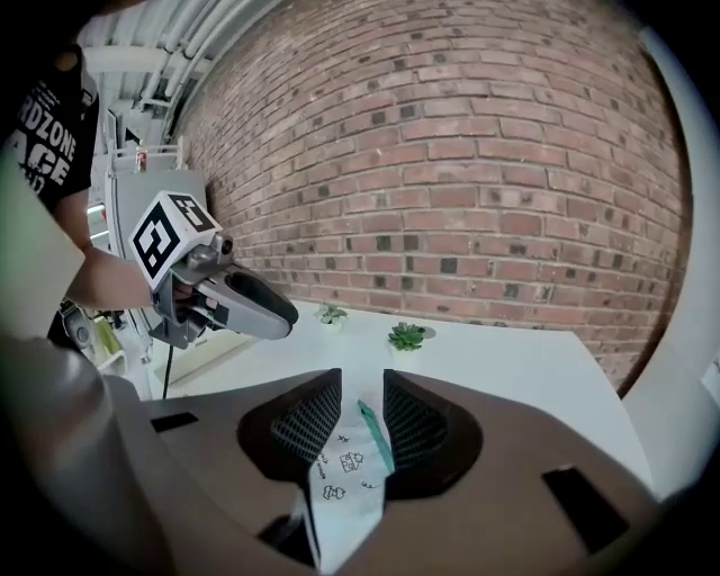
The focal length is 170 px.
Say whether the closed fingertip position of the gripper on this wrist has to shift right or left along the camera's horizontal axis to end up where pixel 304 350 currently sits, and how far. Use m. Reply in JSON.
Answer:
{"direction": "left", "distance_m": 0.147}

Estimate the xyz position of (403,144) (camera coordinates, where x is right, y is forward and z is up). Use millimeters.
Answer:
(99, 346, 360)

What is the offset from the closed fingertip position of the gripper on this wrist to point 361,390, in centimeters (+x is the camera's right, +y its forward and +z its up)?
(0.3, 18.2, -14.1)

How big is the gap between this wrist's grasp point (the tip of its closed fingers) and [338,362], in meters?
0.288

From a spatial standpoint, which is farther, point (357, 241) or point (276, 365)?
point (357, 241)

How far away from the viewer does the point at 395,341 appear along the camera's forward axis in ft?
1.072

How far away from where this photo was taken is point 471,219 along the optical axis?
0.352 meters

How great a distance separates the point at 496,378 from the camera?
0.259 metres

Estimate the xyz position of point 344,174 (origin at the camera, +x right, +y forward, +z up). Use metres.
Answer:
(-0.056, 0.435, 0.326)

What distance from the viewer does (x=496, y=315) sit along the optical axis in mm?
399

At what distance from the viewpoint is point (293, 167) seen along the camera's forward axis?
487 mm

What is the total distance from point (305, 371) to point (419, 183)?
0.519m

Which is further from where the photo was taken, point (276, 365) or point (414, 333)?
point (276, 365)

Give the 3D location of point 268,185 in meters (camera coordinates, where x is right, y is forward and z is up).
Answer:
(-0.378, 0.557, 0.406)

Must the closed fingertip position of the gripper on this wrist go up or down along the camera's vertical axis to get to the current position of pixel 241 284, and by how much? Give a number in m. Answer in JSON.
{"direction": "up", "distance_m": 0.057}

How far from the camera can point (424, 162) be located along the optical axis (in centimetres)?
34.6

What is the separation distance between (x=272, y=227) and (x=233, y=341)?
45.6 centimetres

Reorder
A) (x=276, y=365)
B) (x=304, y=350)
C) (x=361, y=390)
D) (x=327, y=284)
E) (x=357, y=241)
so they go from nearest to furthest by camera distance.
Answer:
(x=361, y=390) < (x=276, y=365) < (x=304, y=350) < (x=357, y=241) < (x=327, y=284)

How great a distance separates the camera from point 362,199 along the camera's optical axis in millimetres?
444

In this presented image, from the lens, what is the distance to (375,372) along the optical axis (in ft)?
1.076

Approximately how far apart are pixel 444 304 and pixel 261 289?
44.7 cm

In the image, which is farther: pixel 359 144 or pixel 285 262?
pixel 285 262

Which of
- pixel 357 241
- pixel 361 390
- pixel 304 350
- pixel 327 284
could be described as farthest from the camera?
pixel 327 284

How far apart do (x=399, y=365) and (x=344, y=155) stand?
1.855ft

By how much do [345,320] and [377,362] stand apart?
20.9 centimetres

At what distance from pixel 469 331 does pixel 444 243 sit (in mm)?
247

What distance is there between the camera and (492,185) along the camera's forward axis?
0.301 metres
